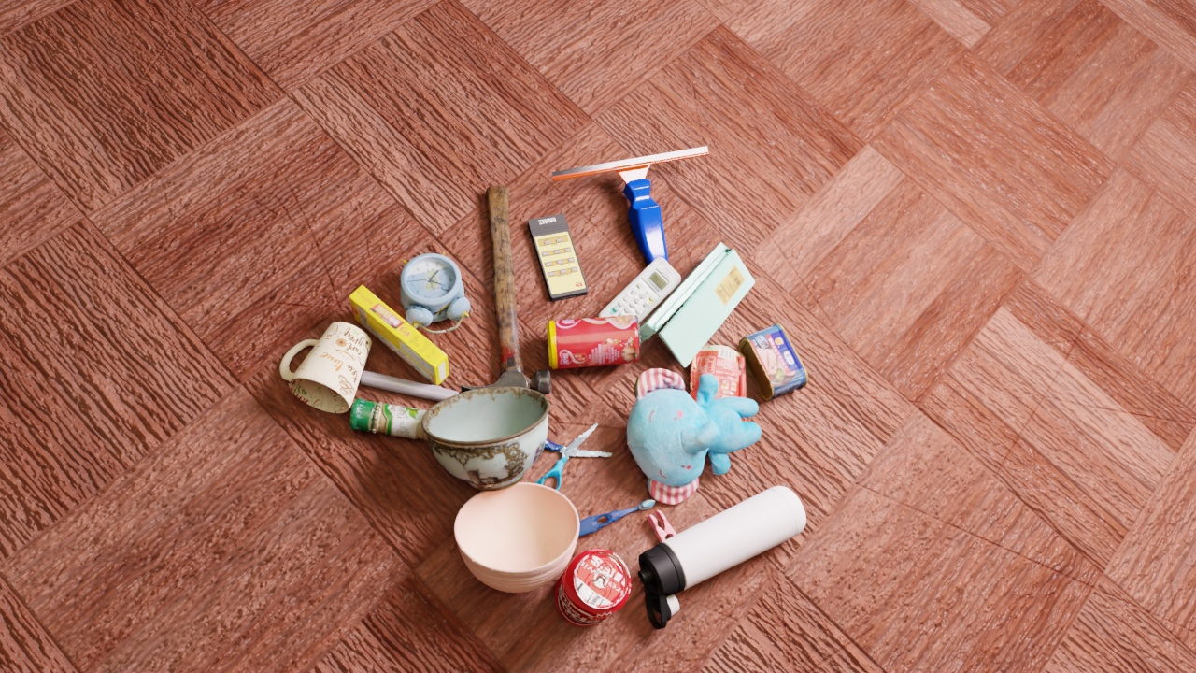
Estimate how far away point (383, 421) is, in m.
1.083
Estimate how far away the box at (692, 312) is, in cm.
122.6
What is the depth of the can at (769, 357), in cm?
121.8
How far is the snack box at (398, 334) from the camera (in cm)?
113.3
